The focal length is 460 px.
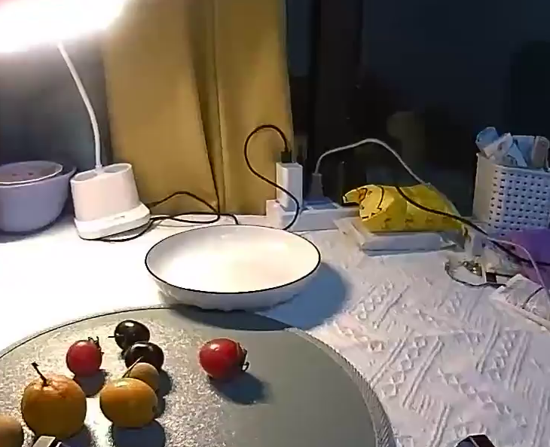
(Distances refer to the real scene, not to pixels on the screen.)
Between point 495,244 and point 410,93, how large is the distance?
29.8cm

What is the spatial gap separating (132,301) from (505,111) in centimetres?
68.1

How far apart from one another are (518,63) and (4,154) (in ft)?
2.865

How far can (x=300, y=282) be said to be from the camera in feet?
1.362

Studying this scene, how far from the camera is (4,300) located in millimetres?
419

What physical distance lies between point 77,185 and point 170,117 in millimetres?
158

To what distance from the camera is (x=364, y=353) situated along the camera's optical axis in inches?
14.09

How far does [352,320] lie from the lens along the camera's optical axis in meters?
0.407

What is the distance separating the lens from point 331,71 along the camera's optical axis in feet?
2.217

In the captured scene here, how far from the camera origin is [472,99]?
0.720 metres

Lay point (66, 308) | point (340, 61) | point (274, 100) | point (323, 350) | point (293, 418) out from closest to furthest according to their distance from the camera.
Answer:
point (293, 418) → point (323, 350) → point (66, 308) → point (274, 100) → point (340, 61)

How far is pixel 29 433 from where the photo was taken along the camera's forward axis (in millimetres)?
248

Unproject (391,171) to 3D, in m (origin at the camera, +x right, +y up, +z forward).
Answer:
(0.162, 0.076, 0.635)

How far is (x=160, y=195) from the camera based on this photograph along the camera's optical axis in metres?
0.686

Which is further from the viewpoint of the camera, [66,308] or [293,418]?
[66,308]

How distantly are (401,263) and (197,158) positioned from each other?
0.320 meters

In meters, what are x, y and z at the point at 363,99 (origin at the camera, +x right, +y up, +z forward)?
(0.136, 0.195, 0.699)

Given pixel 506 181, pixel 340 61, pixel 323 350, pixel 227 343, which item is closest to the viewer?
pixel 227 343

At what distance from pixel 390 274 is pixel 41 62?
581 millimetres

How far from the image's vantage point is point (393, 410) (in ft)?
0.959

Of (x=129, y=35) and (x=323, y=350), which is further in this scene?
(x=129, y=35)

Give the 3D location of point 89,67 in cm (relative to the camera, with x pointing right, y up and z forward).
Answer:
(-26.1, 23.3, 60.5)

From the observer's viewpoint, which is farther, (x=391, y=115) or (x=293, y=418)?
(x=391, y=115)
